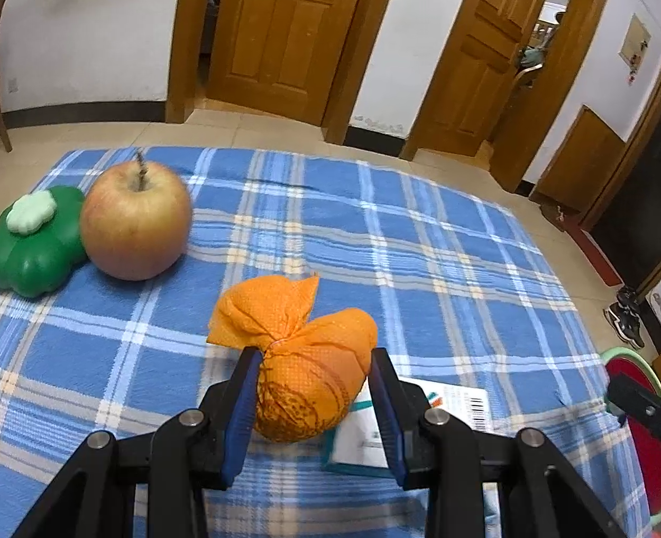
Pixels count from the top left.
From the viewpoint of this photo, the apple at x=135, y=218 is 14 cm away.
The blue plaid tablecloth at x=429, y=260 has a depth from the camera of 26 cm.
From the apple at x=135, y=218 to point x=386, y=419 it is 14 cm.
From where the picture was taken, point x=124, y=140 is about 127 cm away.
Of point x=195, y=369 and point x=127, y=441, nearest the camera position is point x=127, y=441.
The camera sees point x=411, y=193 at a depth of 32 cm.
From where the picture was taken, point x=253, y=161 is about 28 cm away.
In camera coordinates, point x=469, y=241 has a depth of 30 cm.
